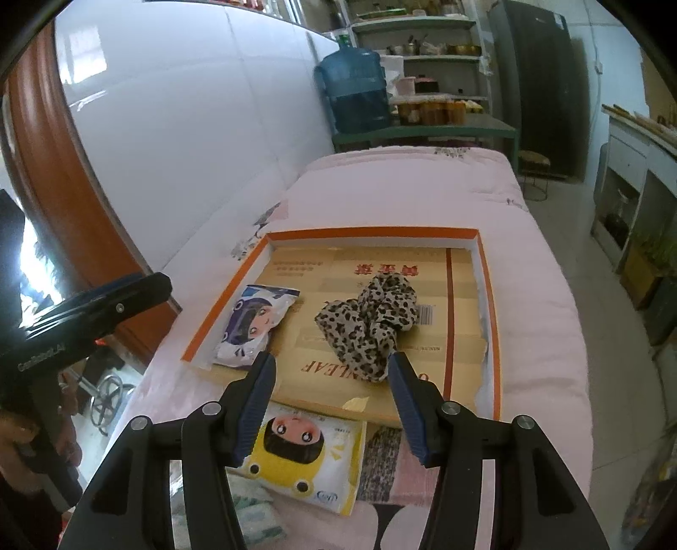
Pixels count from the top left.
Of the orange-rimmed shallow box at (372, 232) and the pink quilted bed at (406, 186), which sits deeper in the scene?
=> the pink quilted bed
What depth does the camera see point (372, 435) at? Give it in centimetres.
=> 18.4 centimetres
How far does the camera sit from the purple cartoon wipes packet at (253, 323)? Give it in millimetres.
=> 263 millimetres
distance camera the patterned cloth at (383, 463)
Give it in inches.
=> 6.5 inches
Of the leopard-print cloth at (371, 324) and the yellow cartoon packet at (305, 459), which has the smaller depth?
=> the yellow cartoon packet
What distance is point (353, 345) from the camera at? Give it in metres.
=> 0.215 metres
